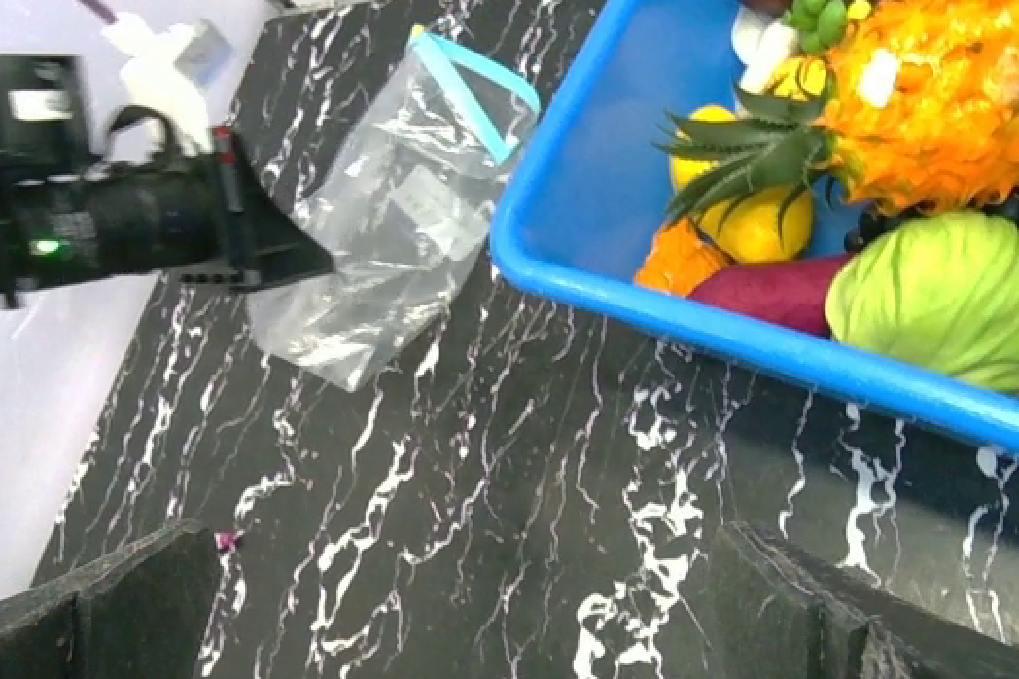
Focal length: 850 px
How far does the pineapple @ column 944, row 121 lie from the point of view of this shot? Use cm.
Close to 33.8 cm.
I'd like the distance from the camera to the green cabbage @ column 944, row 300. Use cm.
I'd say 35.8 cm.
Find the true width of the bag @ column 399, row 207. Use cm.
Just about 12.8 cm.
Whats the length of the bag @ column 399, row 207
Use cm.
Looks like 26.6 cm.
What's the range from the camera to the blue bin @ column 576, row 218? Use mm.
Somewhere near 490 mm.
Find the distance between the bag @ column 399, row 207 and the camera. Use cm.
That's 63.8 cm.
